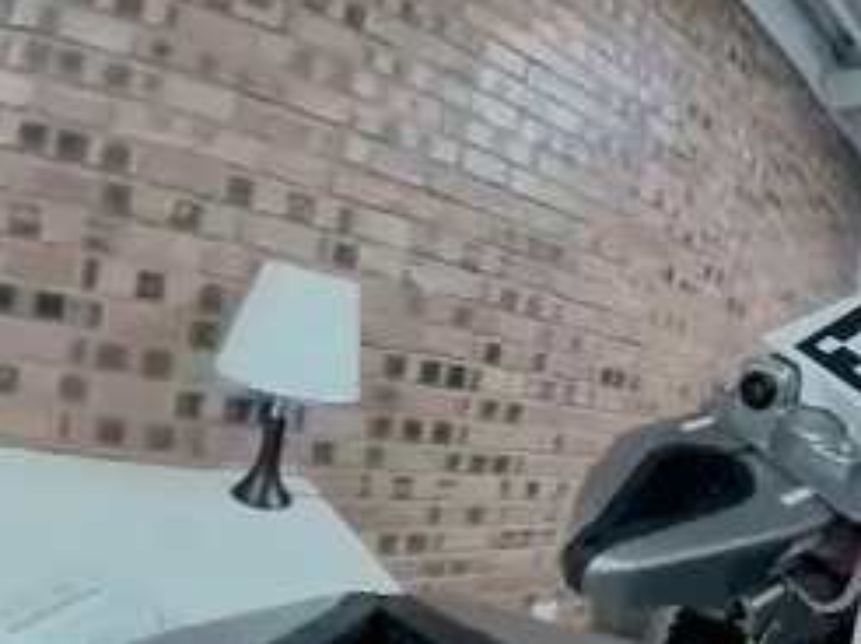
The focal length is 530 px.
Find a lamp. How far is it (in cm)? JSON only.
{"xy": [295, 337], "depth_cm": 71.7}
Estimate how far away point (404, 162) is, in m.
0.93
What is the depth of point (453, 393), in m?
1.05
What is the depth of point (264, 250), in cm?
84.3
